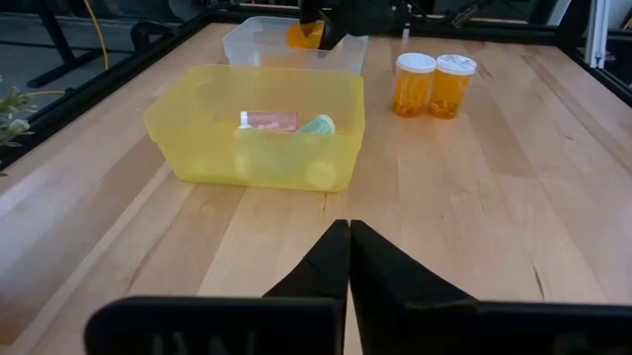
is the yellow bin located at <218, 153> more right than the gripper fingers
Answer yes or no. No.
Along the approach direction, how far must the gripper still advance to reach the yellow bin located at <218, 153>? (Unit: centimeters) ~17.3 cm.
